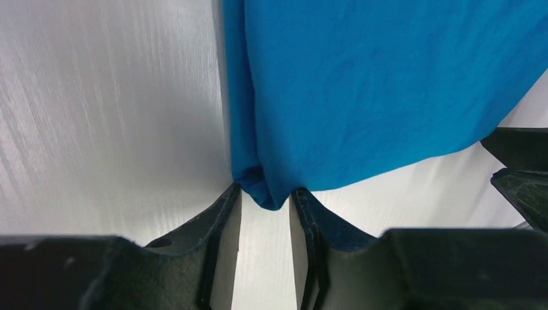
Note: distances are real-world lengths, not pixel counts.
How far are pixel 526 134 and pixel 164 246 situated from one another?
0.297 meters

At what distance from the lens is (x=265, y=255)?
0.191m

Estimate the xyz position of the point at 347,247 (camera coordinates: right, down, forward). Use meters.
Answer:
(0.017, 0.021, 0.065)

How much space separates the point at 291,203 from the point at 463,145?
0.588 feet

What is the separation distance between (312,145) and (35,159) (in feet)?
0.398

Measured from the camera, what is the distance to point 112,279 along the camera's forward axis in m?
0.032

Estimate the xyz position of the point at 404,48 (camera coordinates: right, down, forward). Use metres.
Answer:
(0.072, -0.059, 0.153)

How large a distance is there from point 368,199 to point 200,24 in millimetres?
174

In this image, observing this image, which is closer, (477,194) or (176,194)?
(176,194)

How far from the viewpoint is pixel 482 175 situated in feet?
1.004

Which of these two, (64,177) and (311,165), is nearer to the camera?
(64,177)

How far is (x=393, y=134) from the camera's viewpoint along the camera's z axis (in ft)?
0.588

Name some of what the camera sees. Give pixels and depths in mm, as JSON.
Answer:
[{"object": "shirt", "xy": [388, 84], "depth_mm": 161}]

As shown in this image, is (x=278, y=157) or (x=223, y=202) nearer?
(x=223, y=202)

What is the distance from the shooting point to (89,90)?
0.099 meters

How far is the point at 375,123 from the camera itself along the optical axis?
16.9 cm

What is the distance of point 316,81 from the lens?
13.9 cm

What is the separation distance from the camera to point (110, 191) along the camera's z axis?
0.120m
